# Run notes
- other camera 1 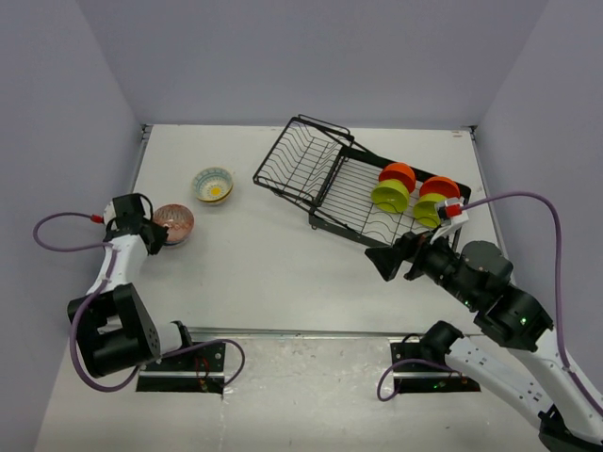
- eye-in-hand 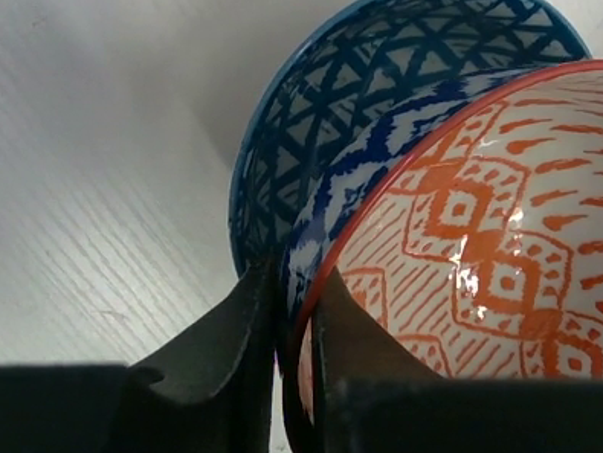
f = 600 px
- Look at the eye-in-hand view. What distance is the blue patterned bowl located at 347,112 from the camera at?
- ~15.6 centimetres
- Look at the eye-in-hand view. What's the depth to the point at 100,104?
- ~17.8 centimetres
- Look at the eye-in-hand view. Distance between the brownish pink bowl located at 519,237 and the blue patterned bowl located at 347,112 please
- ~6.5 centimetres
